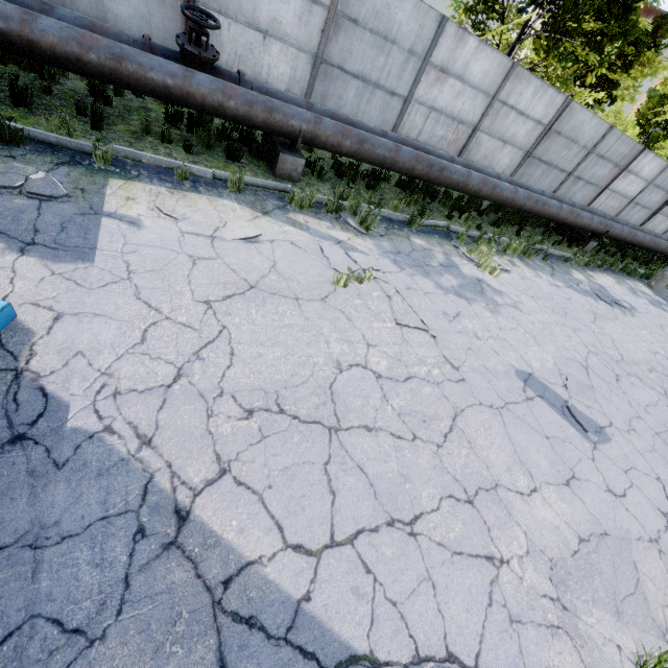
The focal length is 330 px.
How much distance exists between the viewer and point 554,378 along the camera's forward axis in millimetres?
5695

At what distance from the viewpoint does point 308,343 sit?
4.06m

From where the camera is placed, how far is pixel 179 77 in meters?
5.41

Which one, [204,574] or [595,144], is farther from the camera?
[595,144]

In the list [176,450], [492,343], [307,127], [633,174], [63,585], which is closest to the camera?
[63,585]

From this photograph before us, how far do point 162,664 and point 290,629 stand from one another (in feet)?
2.48

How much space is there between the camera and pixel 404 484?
324 cm

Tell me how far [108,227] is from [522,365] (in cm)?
640

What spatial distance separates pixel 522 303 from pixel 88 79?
32.0 feet

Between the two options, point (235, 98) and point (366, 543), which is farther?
point (235, 98)

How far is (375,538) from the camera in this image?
2.79m

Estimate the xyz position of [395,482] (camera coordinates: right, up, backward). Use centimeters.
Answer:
(59, -143, -322)

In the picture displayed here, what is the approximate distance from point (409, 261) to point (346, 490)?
4.90 metres

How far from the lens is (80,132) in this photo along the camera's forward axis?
17.8 feet

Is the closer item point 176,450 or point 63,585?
point 63,585

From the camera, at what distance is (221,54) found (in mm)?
7633

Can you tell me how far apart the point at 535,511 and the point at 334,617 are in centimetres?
253

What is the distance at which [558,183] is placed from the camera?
1406cm

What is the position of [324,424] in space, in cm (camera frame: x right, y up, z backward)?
(-10, -91, -337)

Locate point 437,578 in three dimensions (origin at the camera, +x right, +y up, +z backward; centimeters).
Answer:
(86, -202, -276)

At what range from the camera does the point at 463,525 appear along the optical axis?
3.18 meters

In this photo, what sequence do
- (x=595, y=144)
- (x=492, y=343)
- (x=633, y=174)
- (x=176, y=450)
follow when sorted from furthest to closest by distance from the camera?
(x=633, y=174), (x=595, y=144), (x=492, y=343), (x=176, y=450)

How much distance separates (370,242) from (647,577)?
19.6 ft
